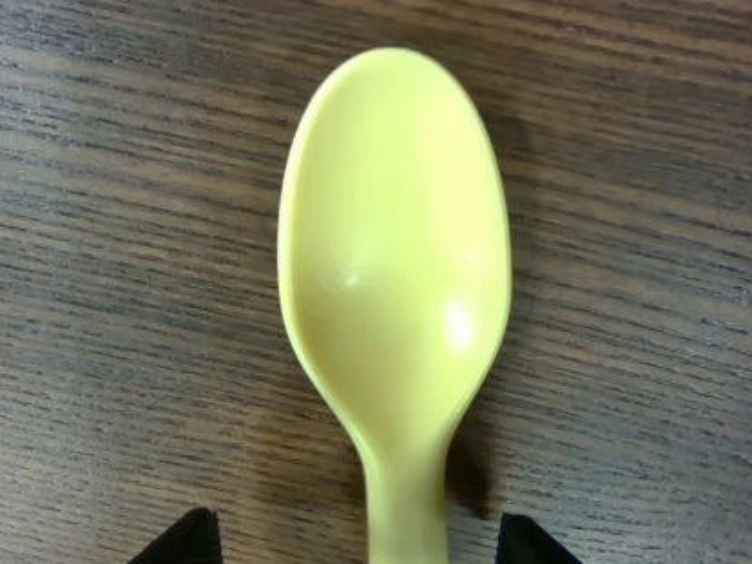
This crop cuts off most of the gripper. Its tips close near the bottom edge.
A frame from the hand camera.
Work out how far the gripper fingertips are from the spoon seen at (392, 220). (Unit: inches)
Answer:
2.0 in
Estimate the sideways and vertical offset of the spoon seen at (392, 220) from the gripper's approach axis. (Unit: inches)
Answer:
right: 0.2 in, up: 2.0 in
